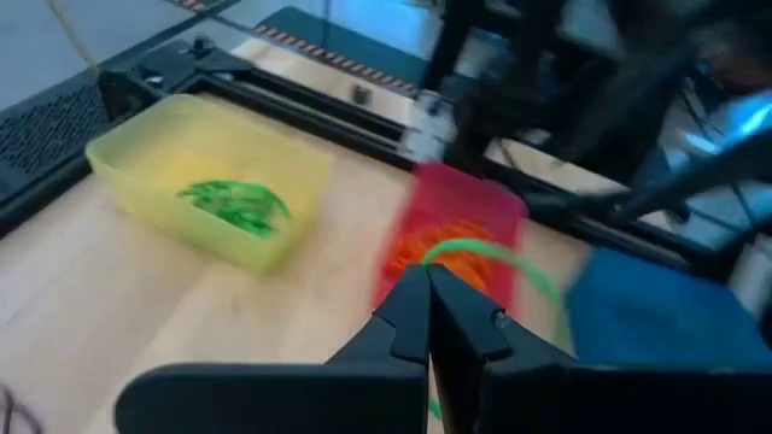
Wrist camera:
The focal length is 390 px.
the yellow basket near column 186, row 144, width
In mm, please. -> In reality, the yellow basket near column 186, row 144 is 141 millimetres wide.
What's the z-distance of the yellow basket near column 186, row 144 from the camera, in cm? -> Relative to the camera, the yellow basket near column 186, row 144 sits at a depth of 44.2 centimetres.
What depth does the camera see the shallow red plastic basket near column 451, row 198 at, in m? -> The z-distance from the camera to the shallow red plastic basket near column 451, row 198 is 0.459 metres.
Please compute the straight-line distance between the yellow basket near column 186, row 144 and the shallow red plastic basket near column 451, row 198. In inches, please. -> The straight-line distance between the yellow basket near column 186, row 144 and the shallow red plastic basket near column 451, row 198 is 12.2 inches.
